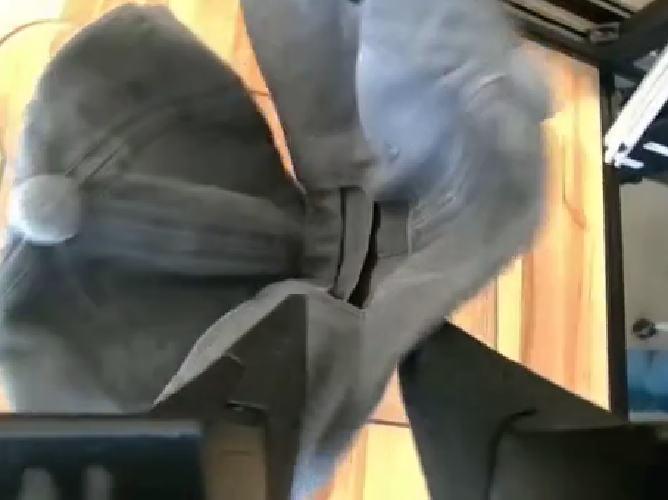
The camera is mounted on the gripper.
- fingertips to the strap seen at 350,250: 1.7 inches
